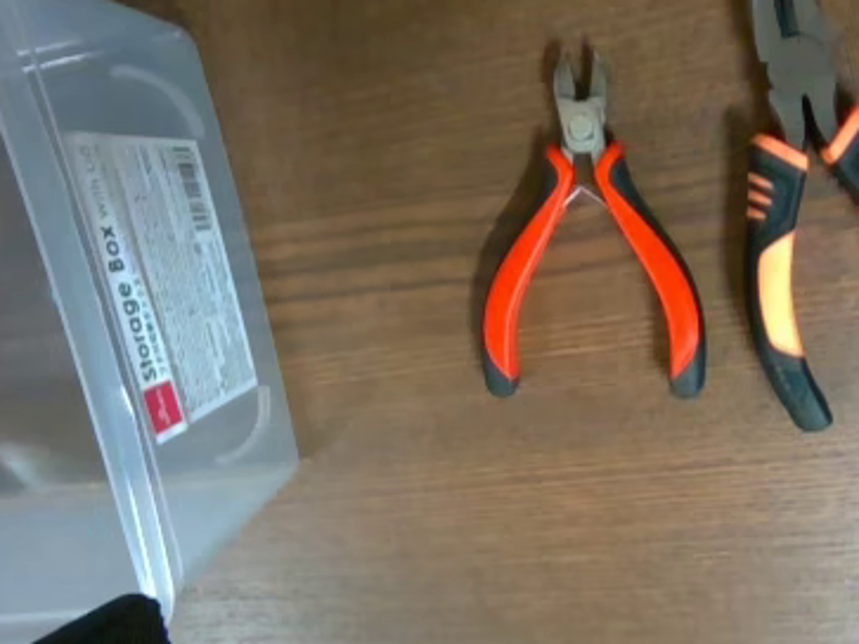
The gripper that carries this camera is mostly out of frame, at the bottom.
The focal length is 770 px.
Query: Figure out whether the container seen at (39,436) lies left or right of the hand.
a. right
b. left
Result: b.
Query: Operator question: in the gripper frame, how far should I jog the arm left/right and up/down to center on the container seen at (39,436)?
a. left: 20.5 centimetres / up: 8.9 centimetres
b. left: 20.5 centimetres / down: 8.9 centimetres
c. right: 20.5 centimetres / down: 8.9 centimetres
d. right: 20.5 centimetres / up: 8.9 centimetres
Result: b.
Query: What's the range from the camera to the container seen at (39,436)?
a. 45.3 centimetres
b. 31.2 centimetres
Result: b.
